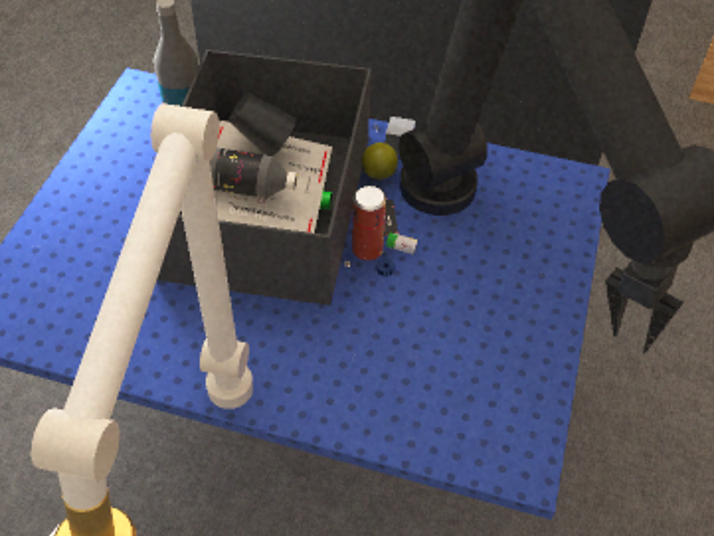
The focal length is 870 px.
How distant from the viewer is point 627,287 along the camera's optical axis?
114.0cm

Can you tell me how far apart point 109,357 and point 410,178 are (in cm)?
86.5

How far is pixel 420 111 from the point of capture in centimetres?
211.5

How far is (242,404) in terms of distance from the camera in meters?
1.30

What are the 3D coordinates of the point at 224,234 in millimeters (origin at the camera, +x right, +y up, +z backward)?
(-203, 51, -1332)

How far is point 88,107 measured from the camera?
2.64 m

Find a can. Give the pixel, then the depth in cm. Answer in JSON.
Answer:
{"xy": [368, 222], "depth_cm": 141.1}

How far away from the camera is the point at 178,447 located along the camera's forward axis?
1.94 m

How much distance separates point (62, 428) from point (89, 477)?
0.05 metres

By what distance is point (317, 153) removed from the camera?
1599 mm

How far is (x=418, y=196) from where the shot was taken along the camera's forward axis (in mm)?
1541

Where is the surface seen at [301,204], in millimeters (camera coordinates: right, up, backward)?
(-95, 107, -1487)

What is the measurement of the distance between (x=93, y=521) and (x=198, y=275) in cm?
36.2

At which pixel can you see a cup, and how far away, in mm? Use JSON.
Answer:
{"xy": [262, 123], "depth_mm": 1492}

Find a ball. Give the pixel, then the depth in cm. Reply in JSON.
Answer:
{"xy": [378, 161], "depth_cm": 156.2}

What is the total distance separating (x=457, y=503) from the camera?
1.87 metres

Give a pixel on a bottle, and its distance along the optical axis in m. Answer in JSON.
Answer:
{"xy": [250, 175], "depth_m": 1.411}
